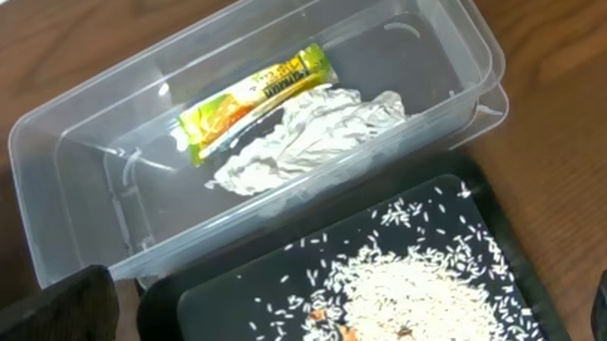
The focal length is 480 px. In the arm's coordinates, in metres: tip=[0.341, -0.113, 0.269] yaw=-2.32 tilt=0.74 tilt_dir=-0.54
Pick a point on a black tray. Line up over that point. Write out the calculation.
Black tray: at (206, 298)
Spot straight below the gripper: (418, 288)
Gap right in the image ≈ -0.166 m
Gap up in the image ≈ -0.010 m
Image right, in the arm's axes = (cos(yaw), sin(yaw)) = (cos(-2.32), sin(-2.32)) = (-0.681, -0.732)
Image up, in the arm's axes = (-sin(yaw), cos(yaw)) = (0.732, -0.681)
Move = gap right × image right + gap up × image up = -0.166 × (-0.681, -0.732) + (-0.010) × (0.732, -0.681) = (0.106, 0.128) m
Target = tip + move = (0.341, -0.113) + (0.106, 0.128) = (0.447, 0.015) m
Distance to move = √(0.106² + 0.128²) = 0.166 m
Already lined up (within 0.02 m)? 0.166 ≥ 0.02, so no
